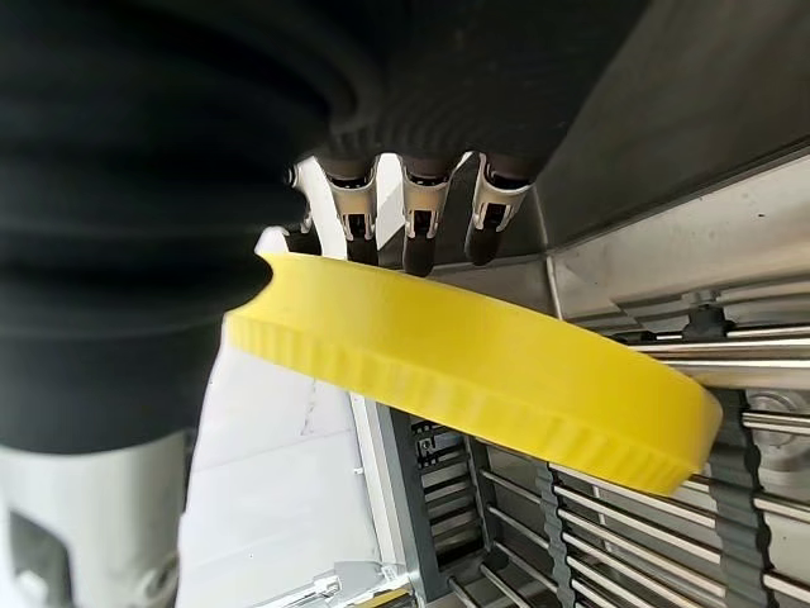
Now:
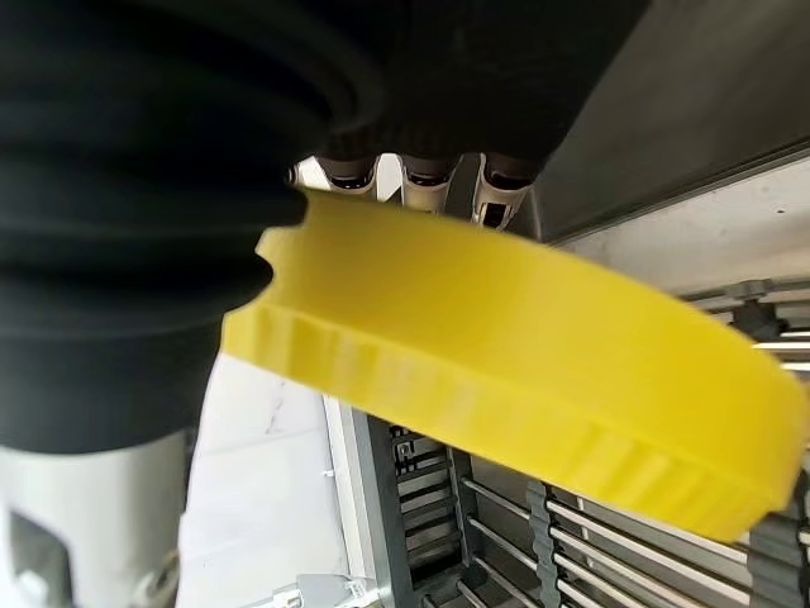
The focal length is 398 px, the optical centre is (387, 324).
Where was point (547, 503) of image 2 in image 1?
[554, 487]
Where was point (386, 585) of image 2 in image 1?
[415, 570]
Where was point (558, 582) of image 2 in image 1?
[568, 558]
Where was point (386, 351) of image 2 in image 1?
[395, 361]
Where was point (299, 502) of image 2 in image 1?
[332, 497]
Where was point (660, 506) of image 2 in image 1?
[607, 471]
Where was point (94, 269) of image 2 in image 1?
on the gripper
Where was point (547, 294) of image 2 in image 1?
[509, 316]
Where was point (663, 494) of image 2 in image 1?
[607, 461]
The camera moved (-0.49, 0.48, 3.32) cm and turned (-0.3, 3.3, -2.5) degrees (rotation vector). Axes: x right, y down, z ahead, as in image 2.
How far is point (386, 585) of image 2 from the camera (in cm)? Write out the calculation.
Same point in image 1: (415, 570)
Lens distortion: small
With the camera's turn undone = (415, 570) rotated by (0.3, -3.3, 2.5) degrees = (381, 567)
Shift in y = 567 - 585 = -18 px
Pixels from centre = 567 - 324 = 243 px
Depth = (focal length * move down - pixels from centre * move ahead) / shift = (398 * 0.48 - 243 * 3.32) / (-18) = (191.04 - 806.76) / (-18) = -615.72 / (-18) = 34.2 cm
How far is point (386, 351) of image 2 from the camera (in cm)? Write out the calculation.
Same point in image 1: (395, 361)
Lens distortion: small
With the camera's turn undone = (395, 361) rotated by (0.3, -3.3, 2.5) degrees = (371, 359)
Shift in x = 371 - 386 = -15 px
Pixels from centre = 371 - 387 = -16 px
Depth = (focal length * move right - pixels from centre * move ahead) / shift = (398 * (-0.49) - (-16) * 3.32) / (-15) = (-195.02 - (-53.12)) / (-15) = -141.9 / (-15) = 9.5 cm
